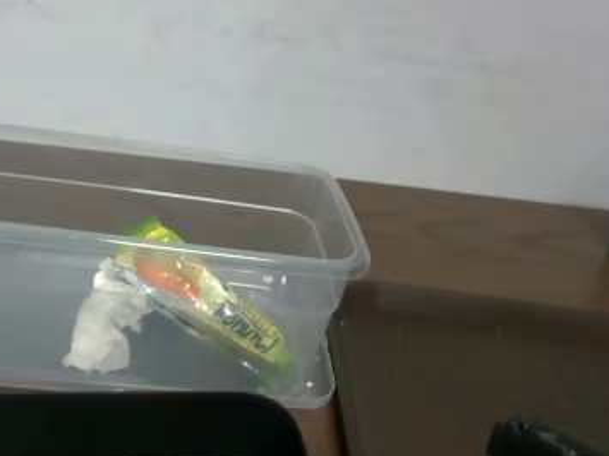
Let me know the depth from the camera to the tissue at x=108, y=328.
That's 0.278 meters.

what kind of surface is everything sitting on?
a brown wood-look surface

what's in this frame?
A clear plastic tub holding a shiny wrapper and a crumpled white piece sits next to a dark tray, with a pale wall behind.

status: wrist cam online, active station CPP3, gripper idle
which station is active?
The active station is CPP3.

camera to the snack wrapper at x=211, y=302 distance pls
Approximately 0.276 meters.

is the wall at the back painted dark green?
No, the wall is a pale whitish grey.

